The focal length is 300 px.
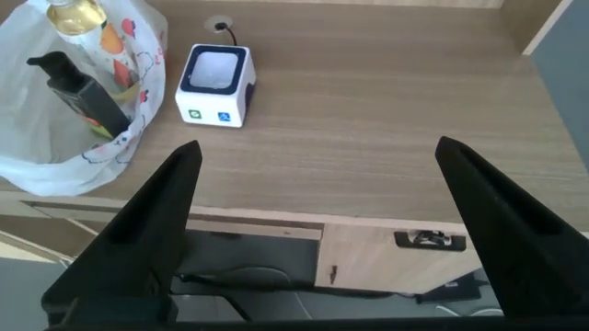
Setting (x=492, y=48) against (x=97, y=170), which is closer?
(x=97, y=170)

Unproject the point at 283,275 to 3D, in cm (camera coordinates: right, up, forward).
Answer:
(-3.9, -38.4, 103.0)

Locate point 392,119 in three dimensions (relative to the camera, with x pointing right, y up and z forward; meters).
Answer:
(0.151, 0.068, 0.470)

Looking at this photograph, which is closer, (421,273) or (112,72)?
(112,72)

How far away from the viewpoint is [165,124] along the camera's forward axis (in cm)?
47.2

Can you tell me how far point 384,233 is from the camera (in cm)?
46.4

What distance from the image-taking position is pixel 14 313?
0.982 meters

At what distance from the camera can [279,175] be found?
0.421 meters

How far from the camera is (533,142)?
447 millimetres

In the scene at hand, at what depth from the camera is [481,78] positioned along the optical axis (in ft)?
1.693

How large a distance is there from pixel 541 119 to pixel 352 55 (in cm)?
31.9

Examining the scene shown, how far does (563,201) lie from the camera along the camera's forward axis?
1.307 feet

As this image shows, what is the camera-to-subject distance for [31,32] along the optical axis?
454 mm

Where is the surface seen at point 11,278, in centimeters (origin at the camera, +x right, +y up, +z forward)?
(-100.1, -40.5, 104.8)

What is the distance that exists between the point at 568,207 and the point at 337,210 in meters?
0.304

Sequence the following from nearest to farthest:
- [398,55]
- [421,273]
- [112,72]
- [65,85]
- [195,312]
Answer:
[65,85]
[112,72]
[398,55]
[421,273]
[195,312]

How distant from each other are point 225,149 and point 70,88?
0.679ft

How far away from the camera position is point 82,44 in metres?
0.408

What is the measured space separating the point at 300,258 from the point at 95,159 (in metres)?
0.811

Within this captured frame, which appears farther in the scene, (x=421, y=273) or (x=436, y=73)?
(x=421, y=273)

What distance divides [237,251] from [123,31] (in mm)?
804

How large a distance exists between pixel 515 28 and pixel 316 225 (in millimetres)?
522

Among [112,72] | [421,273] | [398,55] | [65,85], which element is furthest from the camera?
[421,273]
